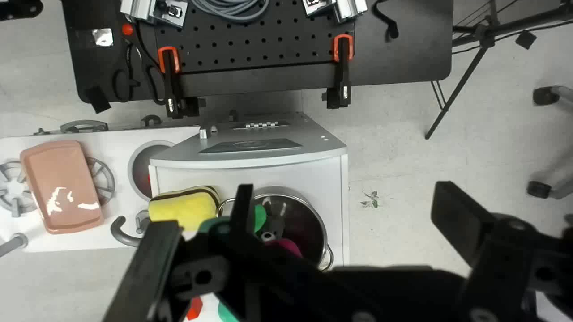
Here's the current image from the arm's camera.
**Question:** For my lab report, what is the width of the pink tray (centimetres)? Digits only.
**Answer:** 14.6

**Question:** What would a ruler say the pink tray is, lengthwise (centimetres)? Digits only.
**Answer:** 22.3

